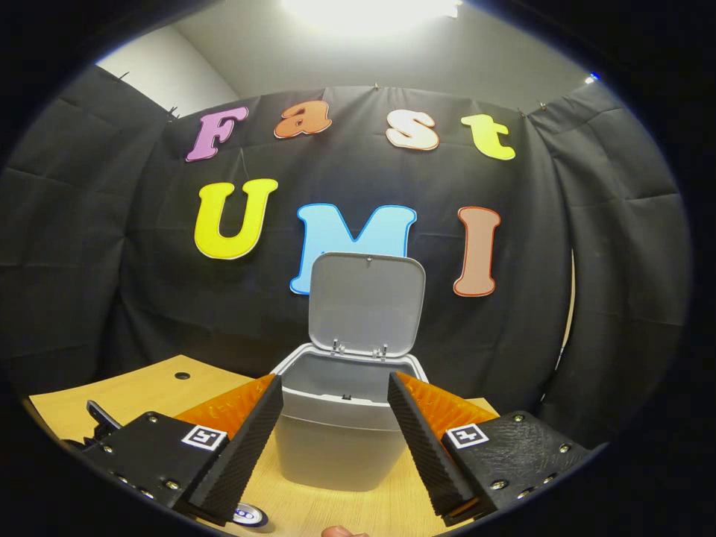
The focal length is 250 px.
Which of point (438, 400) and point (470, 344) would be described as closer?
point (438, 400)

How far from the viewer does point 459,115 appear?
0.710 m

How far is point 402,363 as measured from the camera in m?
0.390

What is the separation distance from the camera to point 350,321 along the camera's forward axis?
40.5cm

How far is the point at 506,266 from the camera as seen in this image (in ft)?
2.099

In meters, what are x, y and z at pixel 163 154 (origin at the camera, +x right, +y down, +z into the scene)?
(-0.885, -0.631, 0.701)

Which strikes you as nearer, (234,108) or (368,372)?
(368,372)

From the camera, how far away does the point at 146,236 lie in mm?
674

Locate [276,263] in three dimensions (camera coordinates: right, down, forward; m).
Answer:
(-0.239, -0.017, 0.667)

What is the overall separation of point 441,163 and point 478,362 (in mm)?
732

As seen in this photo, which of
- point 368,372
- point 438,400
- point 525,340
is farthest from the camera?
point 525,340

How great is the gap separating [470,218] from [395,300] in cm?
44.5

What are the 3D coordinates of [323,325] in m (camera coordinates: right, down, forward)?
(-0.061, 0.116, 0.410)

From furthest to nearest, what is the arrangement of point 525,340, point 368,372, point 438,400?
point 525,340
point 368,372
point 438,400

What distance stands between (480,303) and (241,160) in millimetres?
981

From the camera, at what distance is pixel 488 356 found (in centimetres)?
63.2

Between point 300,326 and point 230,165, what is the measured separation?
70.5 centimetres

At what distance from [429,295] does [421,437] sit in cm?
59.6

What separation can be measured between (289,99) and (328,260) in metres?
0.942

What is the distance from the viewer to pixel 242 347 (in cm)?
65.5

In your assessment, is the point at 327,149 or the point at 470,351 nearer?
the point at 470,351

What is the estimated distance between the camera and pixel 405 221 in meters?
0.643

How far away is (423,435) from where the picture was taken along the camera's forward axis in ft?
0.246
